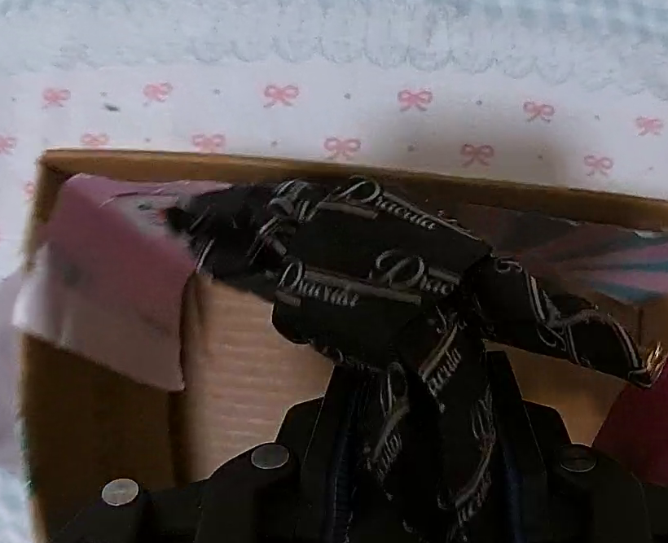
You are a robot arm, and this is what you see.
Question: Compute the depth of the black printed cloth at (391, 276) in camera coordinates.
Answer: approx. 0.084m

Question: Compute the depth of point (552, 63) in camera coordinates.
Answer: approx. 0.213m

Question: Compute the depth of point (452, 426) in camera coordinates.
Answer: approx. 0.081m

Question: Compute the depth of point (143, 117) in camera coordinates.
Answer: approx. 0.214m

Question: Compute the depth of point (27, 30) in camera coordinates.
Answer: approx. 0.218m

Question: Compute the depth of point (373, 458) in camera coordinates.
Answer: approx. 0.087m

